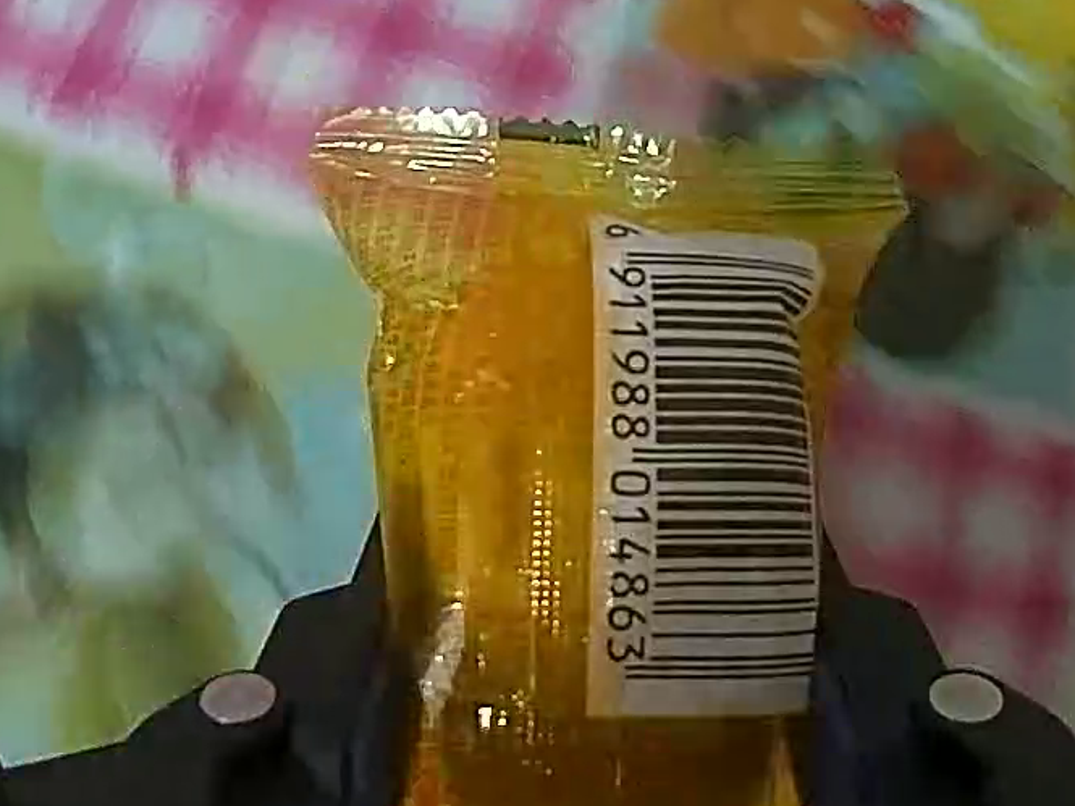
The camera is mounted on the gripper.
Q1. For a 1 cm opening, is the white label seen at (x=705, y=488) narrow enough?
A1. no

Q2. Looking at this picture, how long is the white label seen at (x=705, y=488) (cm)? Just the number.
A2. 4.7

